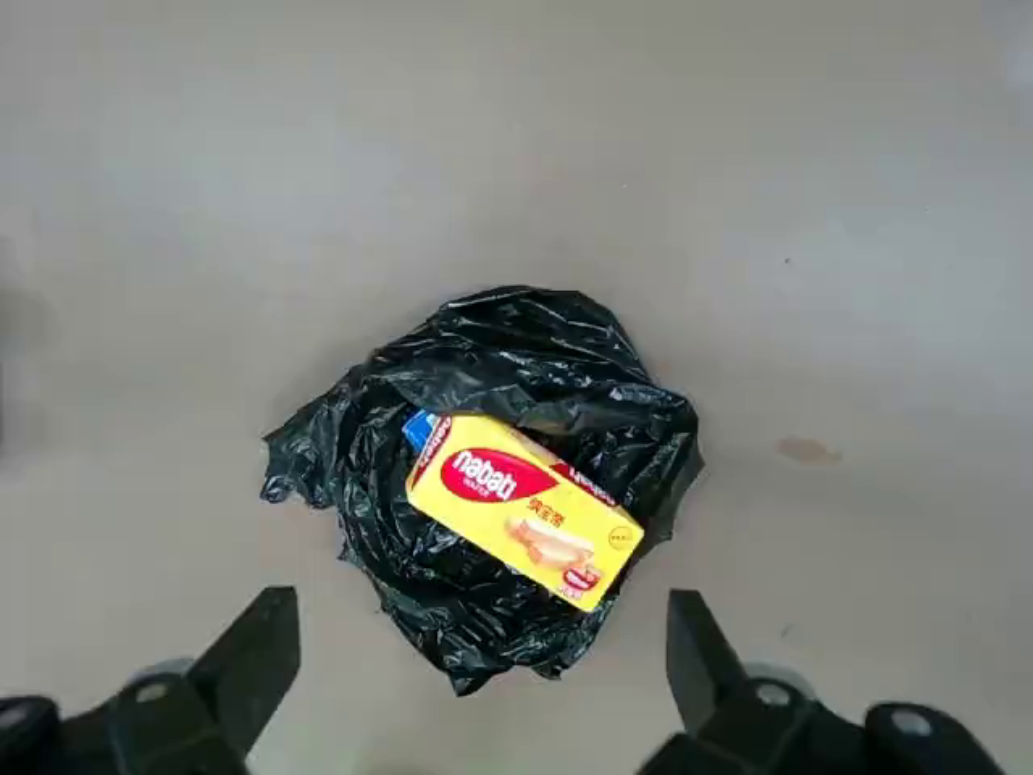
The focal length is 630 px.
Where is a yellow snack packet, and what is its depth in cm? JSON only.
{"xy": [525, 507], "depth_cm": 55.0}
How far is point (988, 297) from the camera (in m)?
0.62
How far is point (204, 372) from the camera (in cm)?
60.4
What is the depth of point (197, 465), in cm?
62.4
